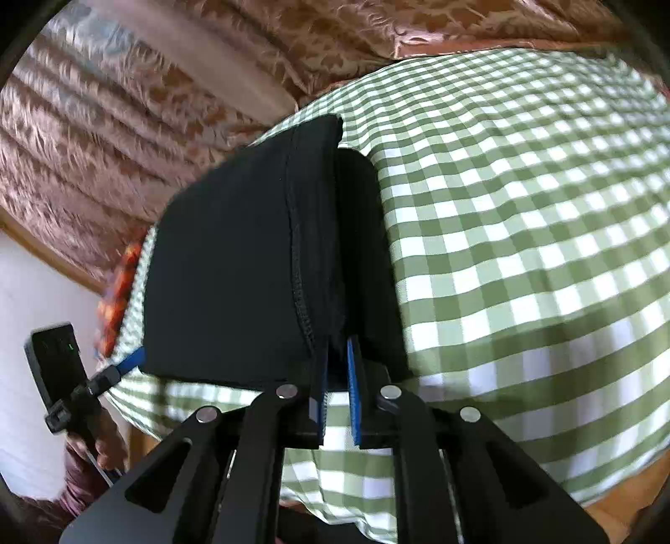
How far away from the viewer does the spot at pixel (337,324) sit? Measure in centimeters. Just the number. 13.3
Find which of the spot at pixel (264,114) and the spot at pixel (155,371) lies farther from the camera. spot at pixel (264,114)
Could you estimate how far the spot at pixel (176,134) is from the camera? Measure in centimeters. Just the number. 41.6
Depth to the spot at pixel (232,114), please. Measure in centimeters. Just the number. 42.9
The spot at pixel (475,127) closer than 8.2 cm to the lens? Nope.
